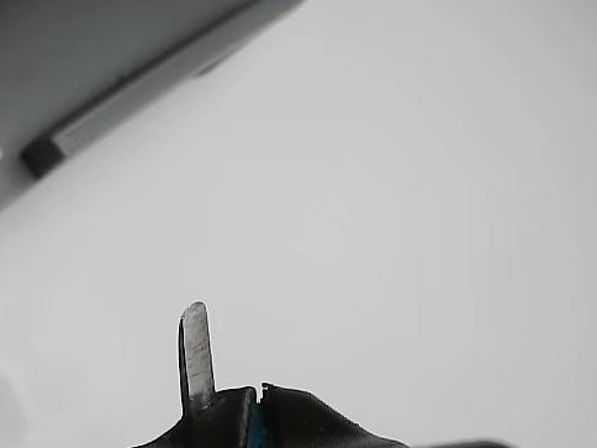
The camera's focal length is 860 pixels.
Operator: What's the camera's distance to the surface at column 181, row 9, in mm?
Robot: 225 mm
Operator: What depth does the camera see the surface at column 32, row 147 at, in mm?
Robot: 188 mm
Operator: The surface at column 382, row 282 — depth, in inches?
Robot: 12.0 in
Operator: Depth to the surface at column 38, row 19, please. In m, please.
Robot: 0.200 m
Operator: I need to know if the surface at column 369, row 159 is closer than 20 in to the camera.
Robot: Yes
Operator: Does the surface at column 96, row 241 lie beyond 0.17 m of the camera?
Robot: Yes
